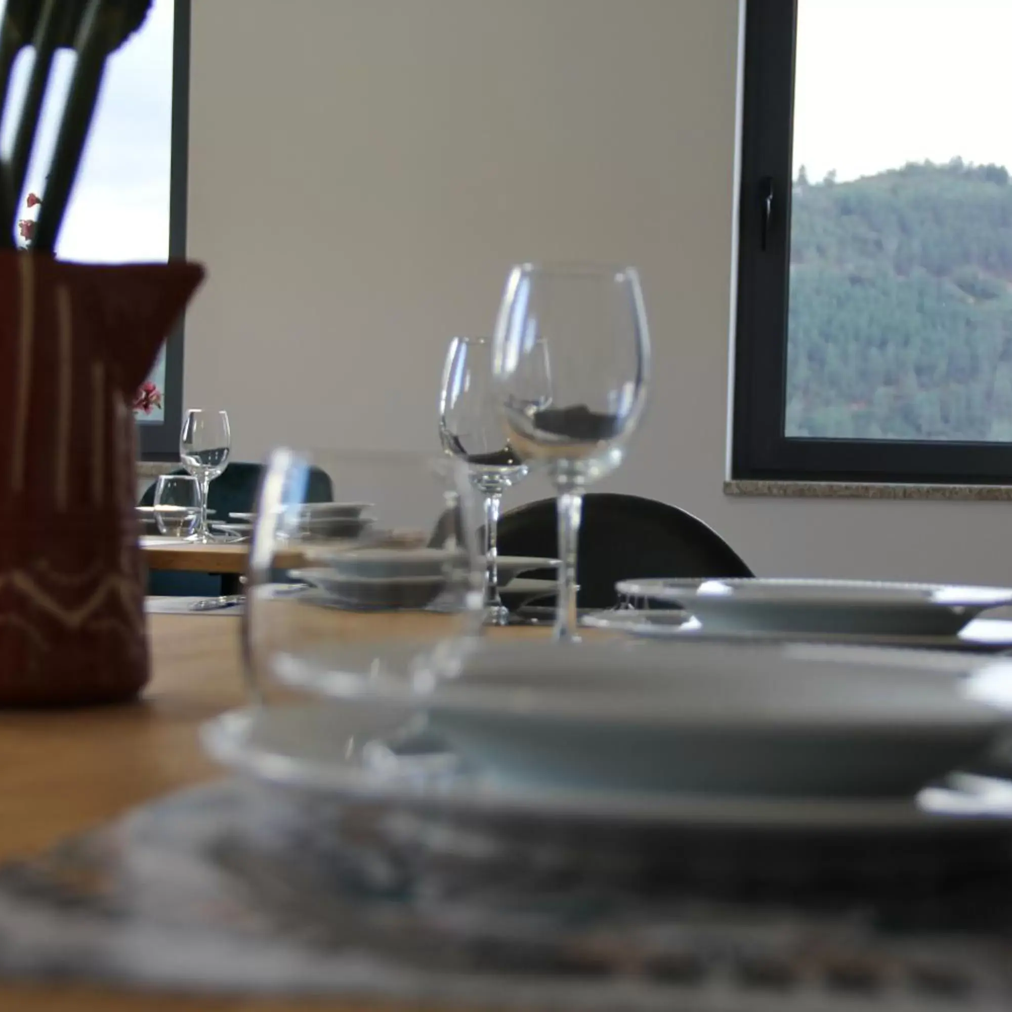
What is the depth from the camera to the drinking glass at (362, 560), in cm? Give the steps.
Opposite edges: (362, 452), (362, 701)
True size across the view ≈ 8.0 cm
Apparent size = 701 − 452 = 249 px
Focal length ≈ 1650 px
Depth = focal length × true size ÷ apparent size = 1650 × 8.0 ÷ 249 = 53.0 cm
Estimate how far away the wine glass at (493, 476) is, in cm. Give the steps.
Opposite edges: (455, 336), (526, 602)
True size across the view ≈ 19.2 cm
Apparent size = √((526 − 455)² + (602 − 336)²) = 275 px
Depth = focal length × true size ÷ apparent size = 1650 × 19.2 ÷ 275 = 115.2 cm
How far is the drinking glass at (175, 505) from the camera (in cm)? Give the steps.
Opposite edges: (185, 472), (185, 538)
True size across the view ≈ 9.9 cm
Apparent size = 538 − 472 = 66 px
Depth = focal length × true size ÷ apparent size = 1650 × 9.9 ÷ 66 = 247.5 cm
